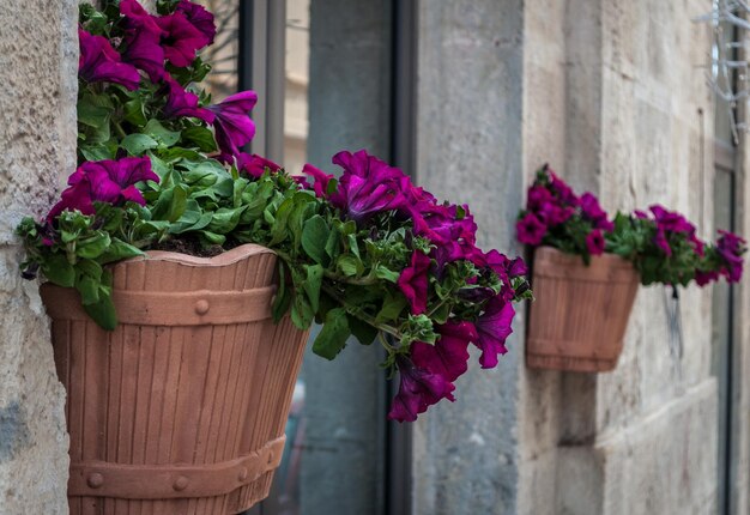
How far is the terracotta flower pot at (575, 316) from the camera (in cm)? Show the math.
Edges: (578, 255), (578, 372)
Actual size ≈ 20.0 cm
Apparent size = 372 - 255 = 117 px
Focal length ≈ 1750 px
Depth = focal length × actual size / apparent size = 1750 × 20.0 / 117 = 299.1 cm
